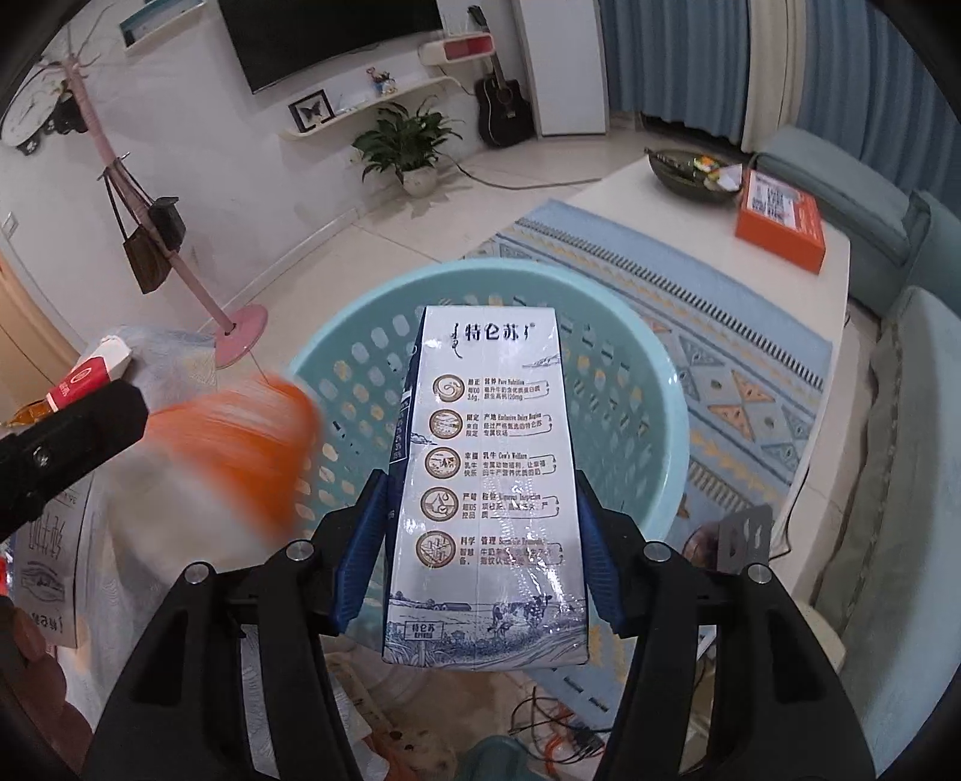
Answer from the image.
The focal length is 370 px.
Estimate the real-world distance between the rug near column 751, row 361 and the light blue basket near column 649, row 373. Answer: 41.1 cm.
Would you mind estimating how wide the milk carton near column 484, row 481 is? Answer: 5.3 cm.
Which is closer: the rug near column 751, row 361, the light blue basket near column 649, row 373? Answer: The light blue basket.
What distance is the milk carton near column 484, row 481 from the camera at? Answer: 11.1 cm.
